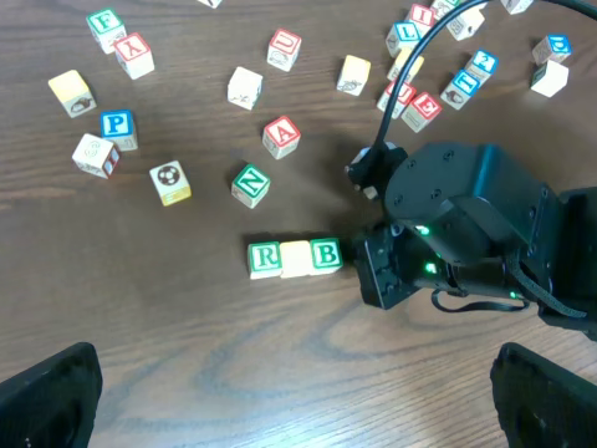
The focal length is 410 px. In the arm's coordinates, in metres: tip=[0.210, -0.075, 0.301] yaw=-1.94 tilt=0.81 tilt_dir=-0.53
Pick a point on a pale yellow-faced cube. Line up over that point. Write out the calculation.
Pale yellow-faced cube: pixel (355, 74)
Spot straight below the gripper: (235, 367)
Error right in the picture ≈ 0.118 m
Error up in the picture ≈ 0.326 m
Picture right, in the arm's axes = (cos(yaw), sin(yaw)) = (cos(-1.94), sin(-1.94)) = (-0.361, -0.933)
Picture up, in the arm's axes = (-sin(yaw), cos(yaw)) = (0.933, -0.361)
Move = error right · picture right + error up · picture up = 0.118 · (-0.361, -0.933) + 0.326 · (0.933, -0.361) = (0.262, -0.228) m
Target = tip + move = (0.210, -0.075) + (0.262, -0.228) = (0.472, -0.303) m
Distance to move = √(0.262² + (-0.228)²) = 0.347 m
Already lined up (within 0.02 m)? 0.347 ≥ 0.02, so no
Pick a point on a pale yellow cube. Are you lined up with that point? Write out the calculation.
Pale yellow cube: pixel (296, 249)
Spot straight below the gripper: (235, 367)
Error right in the picture ≈ 0.052 m
Error up in the picture ≈ 0.110 m
Picture right, in the arm's axes = (cos(yaw), sin(yaw)) = (cos(-1.94), sin(-1.94)) = (-0.361, -0.933)
Picture up, in the arm's axes = (-sin(yaw), cos(yaw)) = (0.933, -0.361)
Move = error right · picture right + error up · picture up = 0.052 · (-0.361, -0.933) + 0.110 · (0.933, -0.361) = (0.084, -0.088) m
Target = tip + move = (0.210, -0.075) + (0.084, -0.088) = (0.294, -0.163) m
Distance to move = √(0.084² + (-0.088)²) = 0.122 m
Lined up (within 0.02 m)? 0.122 ≥ 0.02, so no
